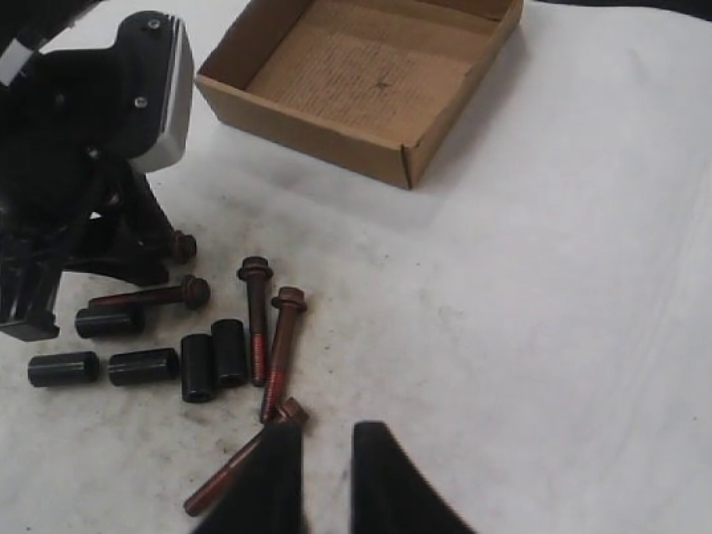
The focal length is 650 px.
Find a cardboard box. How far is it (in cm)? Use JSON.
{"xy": [359, 80], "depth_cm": 43.1}
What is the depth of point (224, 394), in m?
0.347
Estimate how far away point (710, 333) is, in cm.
31.1
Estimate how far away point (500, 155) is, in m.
0.383
